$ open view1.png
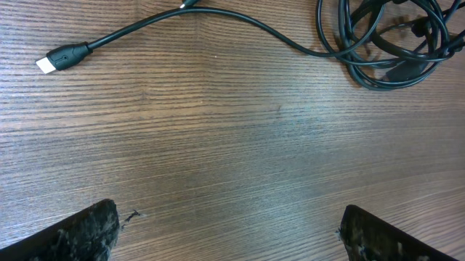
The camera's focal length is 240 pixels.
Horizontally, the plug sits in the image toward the left.
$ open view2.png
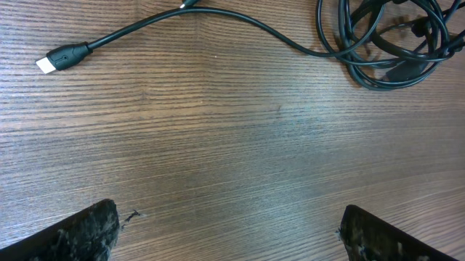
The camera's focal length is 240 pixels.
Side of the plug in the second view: left.
